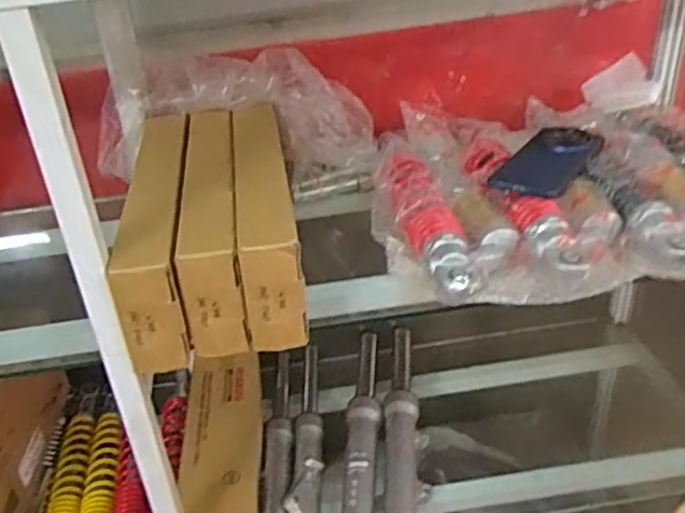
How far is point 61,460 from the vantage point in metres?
0.94

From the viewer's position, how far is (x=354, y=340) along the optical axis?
1.13 metres

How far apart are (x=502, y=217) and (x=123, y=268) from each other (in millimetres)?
403

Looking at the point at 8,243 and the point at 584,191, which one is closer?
the point at 584,191

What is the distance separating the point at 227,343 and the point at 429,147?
39.5cm

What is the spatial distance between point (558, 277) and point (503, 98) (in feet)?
1.51

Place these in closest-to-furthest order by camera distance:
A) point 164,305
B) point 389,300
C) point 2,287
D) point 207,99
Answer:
1. point 164,305
2. point 389,300
3. point 207,99
4. point 2,287

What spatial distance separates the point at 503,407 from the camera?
1253mm

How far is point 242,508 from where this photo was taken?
0.83 meters

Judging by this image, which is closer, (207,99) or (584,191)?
(584,191)

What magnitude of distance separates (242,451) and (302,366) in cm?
26.0

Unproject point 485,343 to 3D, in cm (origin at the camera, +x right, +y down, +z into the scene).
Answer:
(24.5, 15.1, 116.9)

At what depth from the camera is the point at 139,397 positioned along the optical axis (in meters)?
0.64

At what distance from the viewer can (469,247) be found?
677 millimetres

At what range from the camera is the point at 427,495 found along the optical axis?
2.887 feet

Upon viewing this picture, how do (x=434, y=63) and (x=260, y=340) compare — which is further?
(x=434, y=63)

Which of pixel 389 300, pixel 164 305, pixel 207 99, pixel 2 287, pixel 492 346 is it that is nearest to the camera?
pixel 164 305

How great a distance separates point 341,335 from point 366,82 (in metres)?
0.43

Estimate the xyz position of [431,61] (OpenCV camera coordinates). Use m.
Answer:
(0.162, -0.357, 1.240)

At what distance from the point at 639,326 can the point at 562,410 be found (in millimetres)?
214

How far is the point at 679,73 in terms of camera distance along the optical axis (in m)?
0.97

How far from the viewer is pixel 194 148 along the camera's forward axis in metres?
0.76

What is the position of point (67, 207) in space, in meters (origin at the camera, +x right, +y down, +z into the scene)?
(-0.218, -0.039, 0.516)
